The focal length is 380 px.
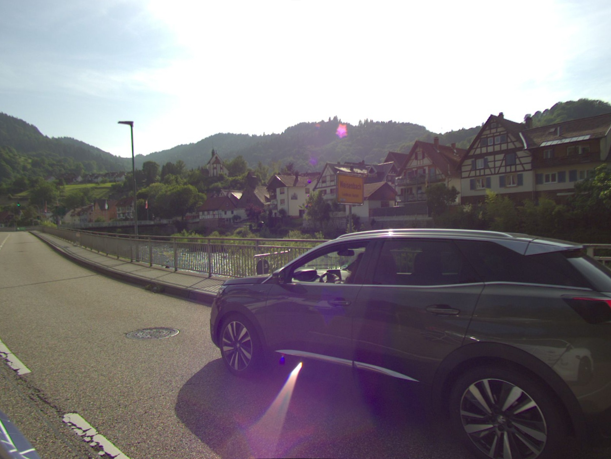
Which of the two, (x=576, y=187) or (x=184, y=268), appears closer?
(x=184, y=268)

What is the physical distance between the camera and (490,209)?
4234cm

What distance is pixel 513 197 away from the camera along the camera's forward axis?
4719 cm

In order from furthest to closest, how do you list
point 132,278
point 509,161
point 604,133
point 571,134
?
point 509,161
point 571,134
point 604,133
point 132,278

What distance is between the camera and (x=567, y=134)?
43.6 meters

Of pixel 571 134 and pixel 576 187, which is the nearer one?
pixel 576 187

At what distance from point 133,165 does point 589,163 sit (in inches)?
1743

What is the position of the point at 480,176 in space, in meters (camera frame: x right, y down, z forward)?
(22.80, -6.75, 50.10)

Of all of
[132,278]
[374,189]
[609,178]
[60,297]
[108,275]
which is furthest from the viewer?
[374,189]

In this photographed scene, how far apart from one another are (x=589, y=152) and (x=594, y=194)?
846 centimetres

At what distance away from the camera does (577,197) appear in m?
37.8

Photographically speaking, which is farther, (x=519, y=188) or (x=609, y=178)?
(x=519, y=188)

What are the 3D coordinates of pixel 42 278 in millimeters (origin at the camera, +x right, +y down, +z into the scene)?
(-9964, 1795, 14251)

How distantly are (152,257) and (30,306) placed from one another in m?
6.77

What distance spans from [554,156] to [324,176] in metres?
43.5

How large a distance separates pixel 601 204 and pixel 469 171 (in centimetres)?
1802

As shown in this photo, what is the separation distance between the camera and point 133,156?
1756cm

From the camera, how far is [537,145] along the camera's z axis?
44403 mm

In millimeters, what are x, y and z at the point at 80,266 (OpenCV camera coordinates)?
(-11178, 1795, 18663)

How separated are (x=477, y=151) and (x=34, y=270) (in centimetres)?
4948

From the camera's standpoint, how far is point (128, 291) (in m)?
11.3

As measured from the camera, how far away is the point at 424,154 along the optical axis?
59.6m

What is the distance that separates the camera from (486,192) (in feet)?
163
